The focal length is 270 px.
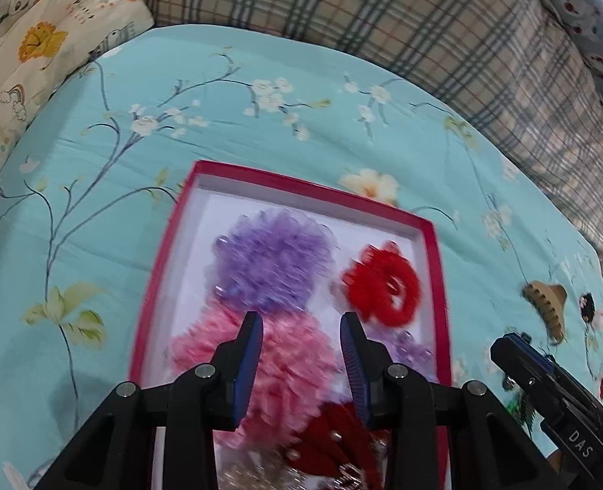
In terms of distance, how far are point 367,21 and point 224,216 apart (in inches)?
12.06

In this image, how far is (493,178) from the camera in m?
0.318

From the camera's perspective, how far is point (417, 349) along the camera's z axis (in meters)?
0.172

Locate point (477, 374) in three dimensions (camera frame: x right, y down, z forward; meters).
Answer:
(0.176, 0.128, 0.207)

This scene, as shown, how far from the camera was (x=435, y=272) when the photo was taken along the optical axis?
0.212m

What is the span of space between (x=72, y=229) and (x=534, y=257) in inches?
21.98

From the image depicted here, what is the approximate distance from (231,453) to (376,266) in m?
0.162

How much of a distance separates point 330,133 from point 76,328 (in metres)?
0.271

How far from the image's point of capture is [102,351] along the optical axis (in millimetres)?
127

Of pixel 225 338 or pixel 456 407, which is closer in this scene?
pixel 456 407

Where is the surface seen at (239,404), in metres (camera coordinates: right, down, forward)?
(-0.019, 0.047, 0.070)

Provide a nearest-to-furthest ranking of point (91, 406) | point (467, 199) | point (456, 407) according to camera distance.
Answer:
point (456, 407) → point (91, 406) → point (467, 199)

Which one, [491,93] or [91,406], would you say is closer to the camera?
[91,406]

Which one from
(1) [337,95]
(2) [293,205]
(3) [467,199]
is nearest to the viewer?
(2) [293,205]

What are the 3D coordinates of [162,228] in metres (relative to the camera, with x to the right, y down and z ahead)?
(-0.100, -0.013, 0.177)

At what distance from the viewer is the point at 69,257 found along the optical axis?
0.141m

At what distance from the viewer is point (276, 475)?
0.121m

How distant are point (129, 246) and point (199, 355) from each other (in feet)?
0.318

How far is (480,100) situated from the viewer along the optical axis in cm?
30.3

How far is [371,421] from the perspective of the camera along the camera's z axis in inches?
2.52

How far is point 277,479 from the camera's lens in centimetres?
11.9

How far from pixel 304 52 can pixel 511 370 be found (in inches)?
14.73
